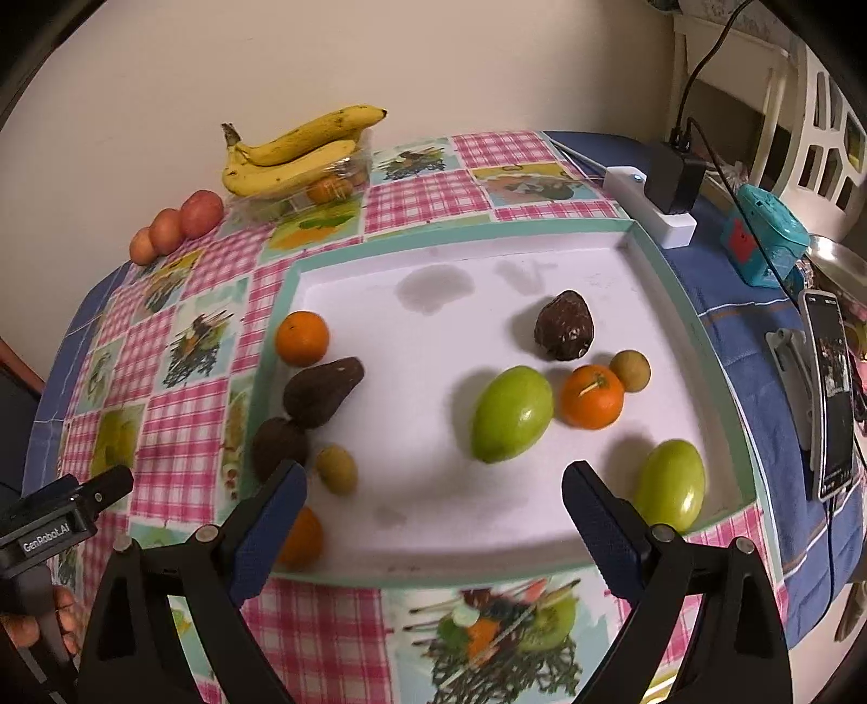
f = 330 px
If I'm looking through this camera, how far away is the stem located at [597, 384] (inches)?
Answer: 6.1 inches
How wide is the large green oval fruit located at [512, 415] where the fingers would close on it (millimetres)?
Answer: 37 millimetres
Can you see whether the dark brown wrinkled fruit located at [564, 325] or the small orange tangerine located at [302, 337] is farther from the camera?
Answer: The small orange tangerine
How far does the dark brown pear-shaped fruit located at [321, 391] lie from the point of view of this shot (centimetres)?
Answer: 18.6 centimetres
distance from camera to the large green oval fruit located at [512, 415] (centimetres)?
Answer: 15.4 centimetres
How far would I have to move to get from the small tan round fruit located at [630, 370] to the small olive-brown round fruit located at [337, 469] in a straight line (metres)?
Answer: 0.175 metres
